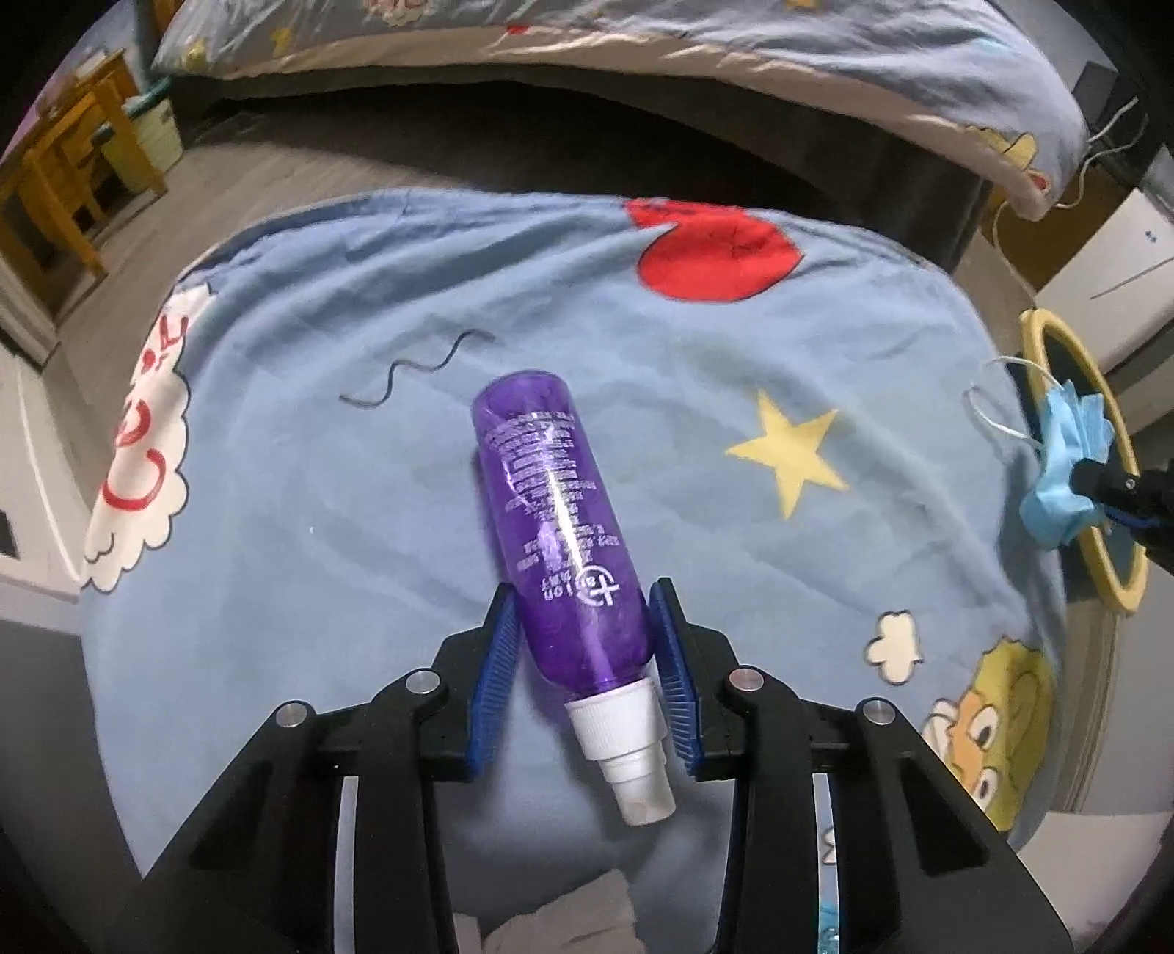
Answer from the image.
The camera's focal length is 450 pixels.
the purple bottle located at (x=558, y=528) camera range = 10.8 cm
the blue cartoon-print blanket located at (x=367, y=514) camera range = 13.4 cm
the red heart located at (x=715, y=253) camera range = 17.9 cm
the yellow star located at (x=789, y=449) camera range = 16.0 cm
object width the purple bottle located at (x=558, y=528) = 3.0 cm
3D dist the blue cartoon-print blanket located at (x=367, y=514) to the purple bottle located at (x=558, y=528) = 6.9 cm
